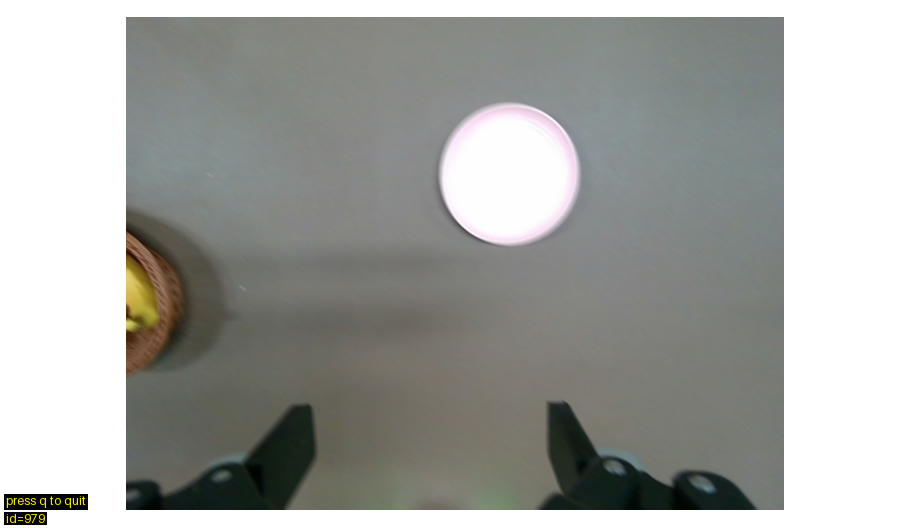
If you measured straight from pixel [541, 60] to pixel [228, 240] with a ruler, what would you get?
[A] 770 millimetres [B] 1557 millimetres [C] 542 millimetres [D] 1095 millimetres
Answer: [C]
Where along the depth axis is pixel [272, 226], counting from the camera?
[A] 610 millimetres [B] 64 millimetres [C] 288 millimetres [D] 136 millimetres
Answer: [A]
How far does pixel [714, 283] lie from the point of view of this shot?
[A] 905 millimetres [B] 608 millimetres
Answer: [B]
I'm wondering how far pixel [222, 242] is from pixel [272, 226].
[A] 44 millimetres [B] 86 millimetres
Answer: [B]
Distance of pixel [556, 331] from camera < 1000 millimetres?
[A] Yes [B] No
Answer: [A]
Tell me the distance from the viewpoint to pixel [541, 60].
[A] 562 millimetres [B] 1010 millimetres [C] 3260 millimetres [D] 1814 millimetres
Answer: [A]
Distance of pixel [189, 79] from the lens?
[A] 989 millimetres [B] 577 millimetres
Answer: [B]
